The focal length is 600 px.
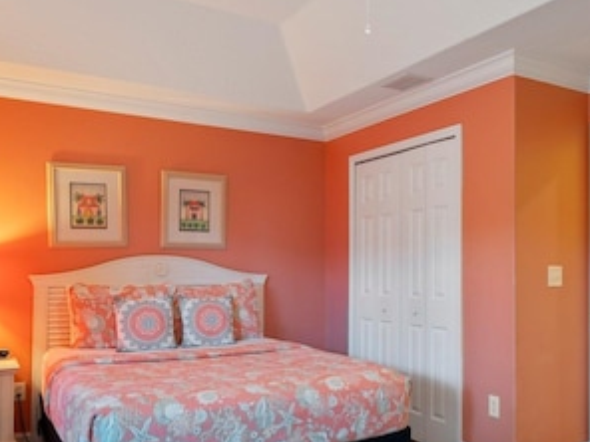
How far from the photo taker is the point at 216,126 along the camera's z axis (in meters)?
4.89

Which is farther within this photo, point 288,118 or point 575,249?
point 288,118

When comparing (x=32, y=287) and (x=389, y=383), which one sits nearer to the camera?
(x=389, y=383)

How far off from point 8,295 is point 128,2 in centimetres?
203

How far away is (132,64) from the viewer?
4.16 meters

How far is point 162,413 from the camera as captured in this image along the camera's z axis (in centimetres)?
248

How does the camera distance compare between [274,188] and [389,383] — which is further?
[274,188]

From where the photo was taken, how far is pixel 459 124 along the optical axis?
12.3 feet

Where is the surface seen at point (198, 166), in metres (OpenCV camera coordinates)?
(-0.72, -0.40, 4.81)

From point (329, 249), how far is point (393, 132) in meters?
1.26

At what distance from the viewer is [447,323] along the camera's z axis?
374 centimetres

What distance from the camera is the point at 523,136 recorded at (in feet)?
11.0

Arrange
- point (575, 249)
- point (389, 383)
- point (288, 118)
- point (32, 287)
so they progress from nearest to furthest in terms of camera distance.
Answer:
point (389, 383) < point (575, 249) < point (32, 287) < point (288, 118)

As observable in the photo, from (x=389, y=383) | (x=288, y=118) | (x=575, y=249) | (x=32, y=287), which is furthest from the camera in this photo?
(x=288, y=118)

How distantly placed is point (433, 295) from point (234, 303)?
142 centimetres

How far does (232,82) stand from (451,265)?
6.67ft

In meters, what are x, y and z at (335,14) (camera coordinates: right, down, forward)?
(0.27, -1.24, 3.78)

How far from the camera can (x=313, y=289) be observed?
16.8ft

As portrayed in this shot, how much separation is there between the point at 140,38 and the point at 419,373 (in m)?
2.84

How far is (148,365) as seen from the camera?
11.1ft

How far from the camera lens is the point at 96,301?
13.2ft

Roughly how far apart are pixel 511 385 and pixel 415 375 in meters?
0.90

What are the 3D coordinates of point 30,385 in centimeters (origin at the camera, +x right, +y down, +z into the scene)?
(-174, 111, 413)
